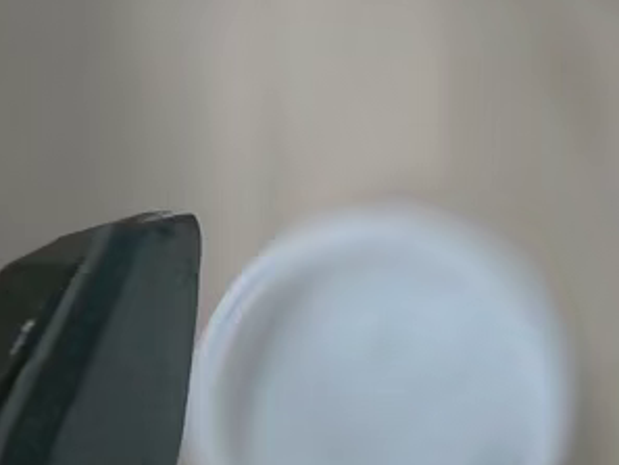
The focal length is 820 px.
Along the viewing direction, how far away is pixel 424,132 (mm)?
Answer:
roughly 175 millimeters
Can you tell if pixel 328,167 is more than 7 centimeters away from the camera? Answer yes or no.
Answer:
yes
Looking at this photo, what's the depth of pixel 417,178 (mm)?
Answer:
roughly 171 millimeters
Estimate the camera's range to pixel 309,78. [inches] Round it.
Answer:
roughly 7 inches
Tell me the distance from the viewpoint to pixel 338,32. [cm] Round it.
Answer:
roughly 19 centimeters
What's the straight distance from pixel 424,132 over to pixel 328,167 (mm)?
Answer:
roughly 22 millimeters
